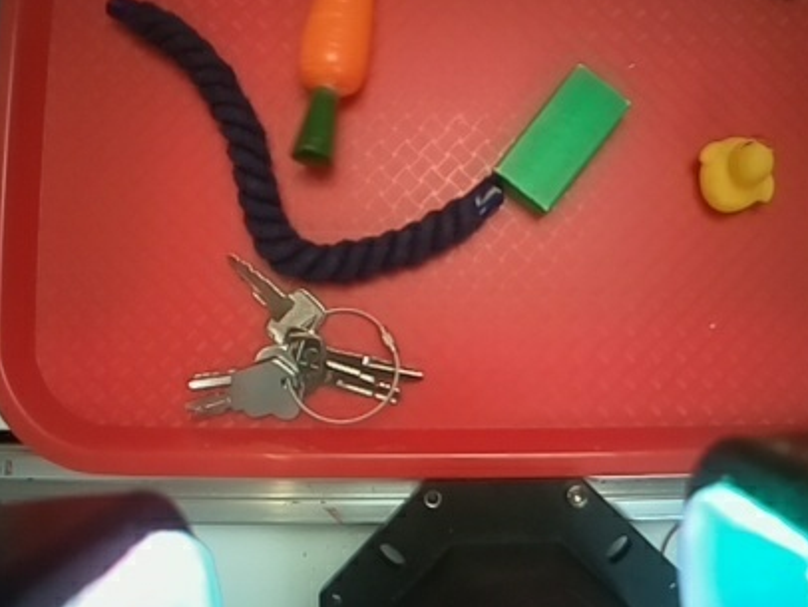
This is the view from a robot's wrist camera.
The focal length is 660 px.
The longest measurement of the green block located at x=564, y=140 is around 2.4 inches.
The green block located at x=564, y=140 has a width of 1.2 inches.
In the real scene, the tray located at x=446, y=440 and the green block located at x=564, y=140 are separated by 5.3 inches, point to point.
